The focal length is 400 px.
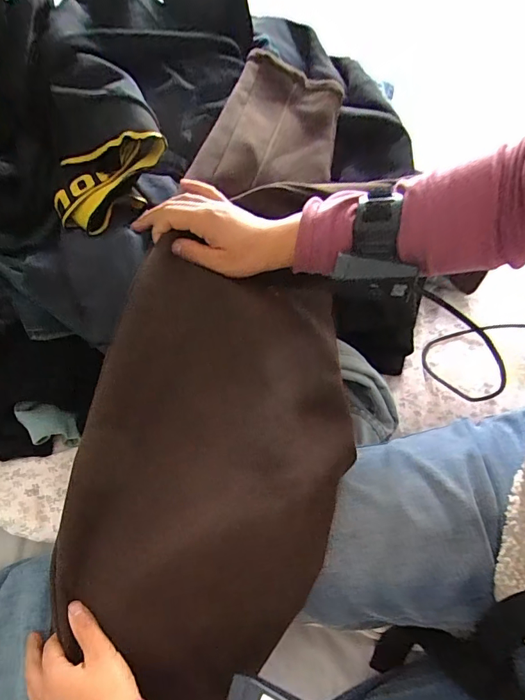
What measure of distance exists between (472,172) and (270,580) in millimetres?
356

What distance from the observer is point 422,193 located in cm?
39.5

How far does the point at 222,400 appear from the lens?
36.2 centimetres

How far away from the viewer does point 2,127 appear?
47.3cm

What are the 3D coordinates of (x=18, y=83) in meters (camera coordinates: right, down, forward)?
(-0.266, -0.273, 0.466)

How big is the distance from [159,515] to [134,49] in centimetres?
52.9

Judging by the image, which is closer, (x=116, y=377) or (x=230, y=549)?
(x=230, y=549)

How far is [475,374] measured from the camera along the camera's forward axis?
0.58 metres

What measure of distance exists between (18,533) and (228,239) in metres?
0.38

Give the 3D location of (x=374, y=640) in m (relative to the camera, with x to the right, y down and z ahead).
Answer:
(0.118, 0.306, 0.384)

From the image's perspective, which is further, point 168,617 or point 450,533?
point 450,533

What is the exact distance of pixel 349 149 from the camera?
26.25 inches

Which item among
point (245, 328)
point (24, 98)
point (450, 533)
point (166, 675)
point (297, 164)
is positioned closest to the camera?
point (166, 675)

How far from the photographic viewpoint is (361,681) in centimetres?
36.3

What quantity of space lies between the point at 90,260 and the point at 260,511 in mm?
299

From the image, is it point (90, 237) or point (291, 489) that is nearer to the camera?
point (291, 489)

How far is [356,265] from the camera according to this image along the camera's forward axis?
0.40m

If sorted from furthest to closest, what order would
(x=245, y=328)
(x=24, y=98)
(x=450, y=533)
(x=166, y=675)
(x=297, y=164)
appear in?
(x=297, y=164) → (x=24, y=98) → (x=245, y=328) → (x=450, y=533) → (x=166, y=675)

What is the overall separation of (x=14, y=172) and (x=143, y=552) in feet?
1.34

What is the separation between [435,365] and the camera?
586mm

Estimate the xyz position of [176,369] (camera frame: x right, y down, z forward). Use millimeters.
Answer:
(-82, 22, 369)

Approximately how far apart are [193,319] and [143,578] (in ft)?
0.80

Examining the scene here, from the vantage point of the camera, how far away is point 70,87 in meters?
0.46
